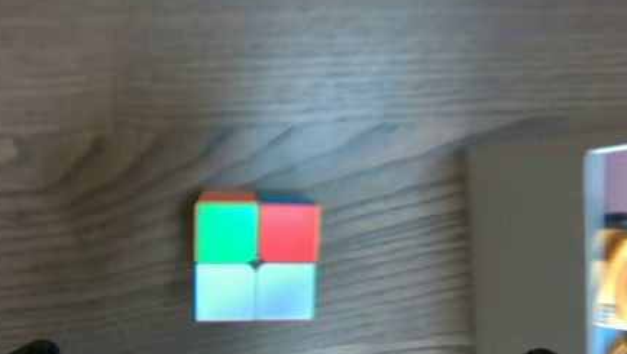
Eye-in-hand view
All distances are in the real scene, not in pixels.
Question: The spot at pixel column 138, row 244 and the spot at pixel column 485, row 176: distance? No need to be exact.
Answer: about 17 cm

Question: whether the spot at pixel column 545, row 337 is farther from the viewer than the spot at pixel column 485, row 176
(Y/N)
Answer: N

Question: Distance of the spot at pixel column 209, row 225 from the lens? No need to be exact.
Answer: about 19 cm

Question: How much distance separates the camera from the spot at pixel column 138, row 244? No need to be exact.
Answer: about 23 cm

Question: What depth does the camera see the spot at pixel column 579, row 245 at? No need to be exact.
Answer: about 17 cm

Question: Calculate the distance from the spot at pixel column 209, row 225 to the spot at pixel column 468, row 155. No need to be exact.
Answer: about 14 cm

Question: Please tell me the depth of the spot at pixel column 123, row 71 as seen from the camera. No need to be exact.
Answer: about 22 cm

Question: how far the spot at pixel column 123, row 71 from the spot at pixel column 545, row 337
No need to be exact.
Answer: about 22 cm

